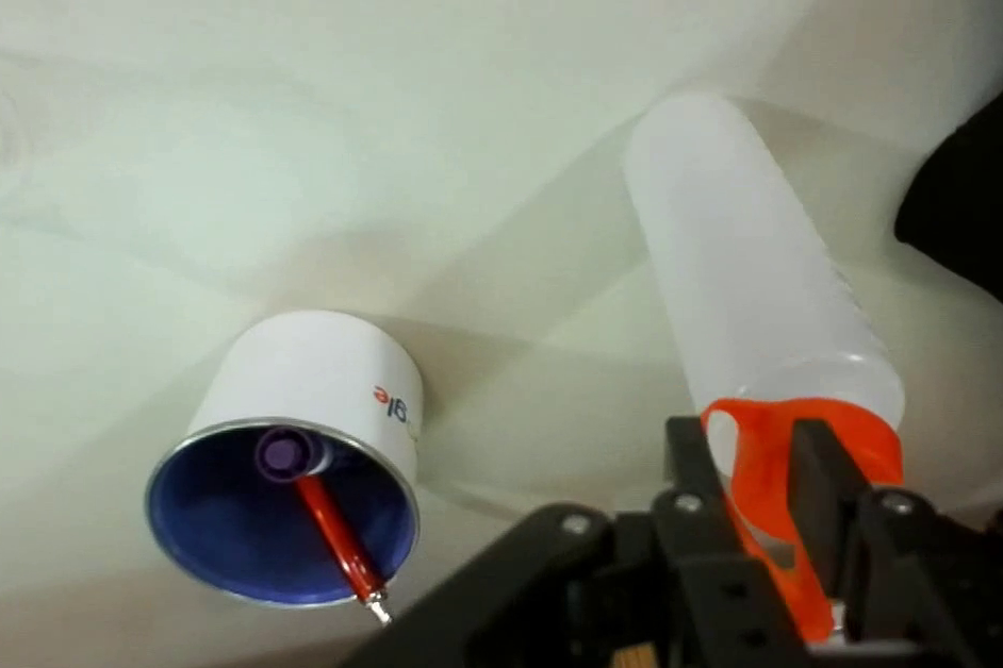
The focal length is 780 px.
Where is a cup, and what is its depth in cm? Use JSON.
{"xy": [316, 381], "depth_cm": 28.5}
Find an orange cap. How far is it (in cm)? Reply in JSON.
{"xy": [766, 418], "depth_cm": 17.4}
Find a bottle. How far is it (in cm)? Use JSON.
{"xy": [780, 347], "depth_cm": 17.8}
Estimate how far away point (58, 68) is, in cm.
27.9
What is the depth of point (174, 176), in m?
0.304
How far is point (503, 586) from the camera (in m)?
0.105
